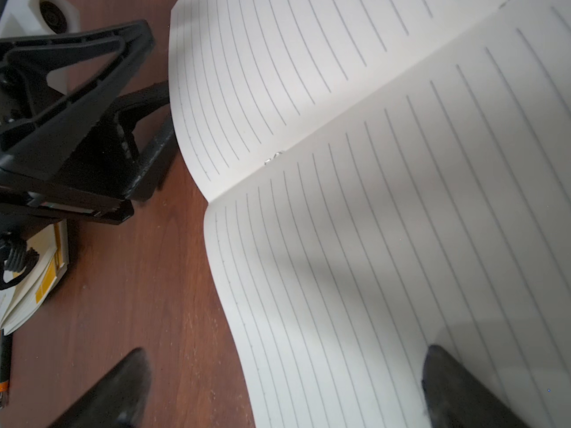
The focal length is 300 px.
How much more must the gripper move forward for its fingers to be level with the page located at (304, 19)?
3.2 inches.
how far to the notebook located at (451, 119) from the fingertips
3.5 inches.
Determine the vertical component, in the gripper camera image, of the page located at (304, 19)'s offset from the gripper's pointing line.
3.7 inches up.
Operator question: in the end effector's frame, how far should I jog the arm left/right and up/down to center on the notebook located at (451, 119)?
1.9 inches right, 2.6 inches up.
